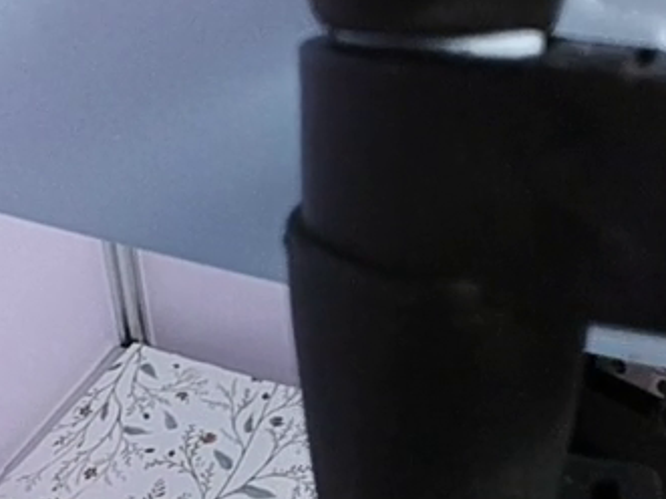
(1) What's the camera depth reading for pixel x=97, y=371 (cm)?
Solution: 76.6
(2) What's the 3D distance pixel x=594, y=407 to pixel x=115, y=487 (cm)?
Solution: 52.1
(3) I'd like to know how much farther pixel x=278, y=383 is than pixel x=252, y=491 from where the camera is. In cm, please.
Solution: 13.7
